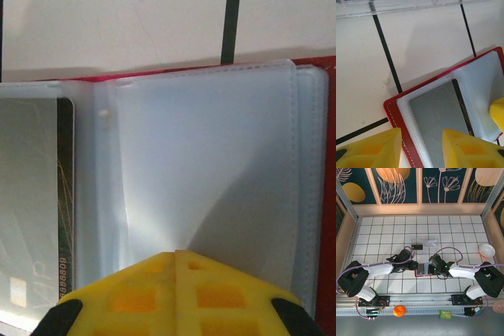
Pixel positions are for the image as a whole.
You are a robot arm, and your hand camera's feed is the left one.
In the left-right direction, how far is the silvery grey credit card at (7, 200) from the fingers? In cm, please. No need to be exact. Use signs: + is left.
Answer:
+6
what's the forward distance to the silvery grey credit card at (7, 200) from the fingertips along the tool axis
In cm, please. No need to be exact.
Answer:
3
